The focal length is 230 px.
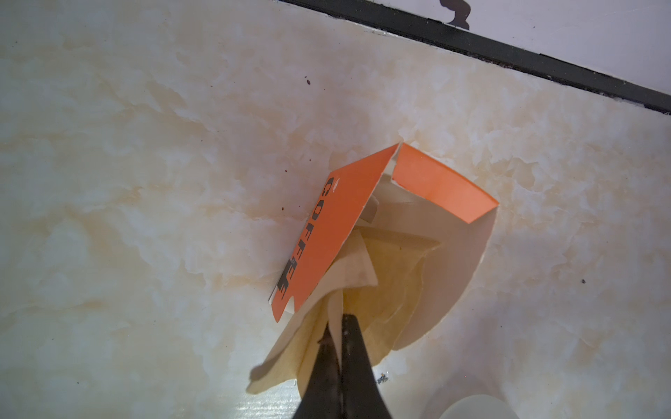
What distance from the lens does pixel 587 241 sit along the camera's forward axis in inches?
10.40

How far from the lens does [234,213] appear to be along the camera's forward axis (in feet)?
0.599

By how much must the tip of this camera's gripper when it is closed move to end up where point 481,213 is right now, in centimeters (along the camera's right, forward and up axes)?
(6.2, 0.8, 4.5)

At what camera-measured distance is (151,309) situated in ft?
0.552

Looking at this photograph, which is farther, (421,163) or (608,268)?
(608,268)

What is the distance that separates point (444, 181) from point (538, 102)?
25.4 cm

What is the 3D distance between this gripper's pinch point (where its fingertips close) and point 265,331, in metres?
0.118

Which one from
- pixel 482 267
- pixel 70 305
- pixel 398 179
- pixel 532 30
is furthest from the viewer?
pixel 532 30

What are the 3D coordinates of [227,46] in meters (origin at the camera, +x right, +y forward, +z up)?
(-0.089, 0.185, 0.113)

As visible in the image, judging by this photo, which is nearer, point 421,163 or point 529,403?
point 421,163

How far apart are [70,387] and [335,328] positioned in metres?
0.207

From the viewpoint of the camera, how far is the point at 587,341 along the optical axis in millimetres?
260

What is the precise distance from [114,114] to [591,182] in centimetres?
46.3

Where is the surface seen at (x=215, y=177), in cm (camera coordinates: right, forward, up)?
(-9.6, 18.0, 1.6)

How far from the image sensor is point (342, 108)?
0.672 ft

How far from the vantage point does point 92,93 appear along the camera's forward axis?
16.4 centimetres

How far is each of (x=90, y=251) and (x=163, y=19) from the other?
0.543 feet

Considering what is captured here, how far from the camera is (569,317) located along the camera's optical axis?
25.5cm

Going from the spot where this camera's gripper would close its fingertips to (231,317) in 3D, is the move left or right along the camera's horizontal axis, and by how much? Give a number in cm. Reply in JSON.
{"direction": "left", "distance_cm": 8.3}

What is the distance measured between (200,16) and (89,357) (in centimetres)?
24.2

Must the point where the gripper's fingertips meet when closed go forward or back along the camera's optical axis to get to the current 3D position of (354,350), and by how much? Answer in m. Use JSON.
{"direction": "back", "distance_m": 0.021}

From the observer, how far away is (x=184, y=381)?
0.172m

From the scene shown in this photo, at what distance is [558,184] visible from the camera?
25.7 cm

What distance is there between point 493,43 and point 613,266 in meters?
0.280

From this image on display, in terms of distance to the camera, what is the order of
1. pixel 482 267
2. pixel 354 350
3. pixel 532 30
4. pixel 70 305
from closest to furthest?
pixel 354 350, pixel 70 305, pixel 482 267, pixel 532 30

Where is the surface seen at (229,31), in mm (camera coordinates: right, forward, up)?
(-88, 185, 125)

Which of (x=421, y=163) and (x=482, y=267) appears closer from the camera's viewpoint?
(x=421, y=163)
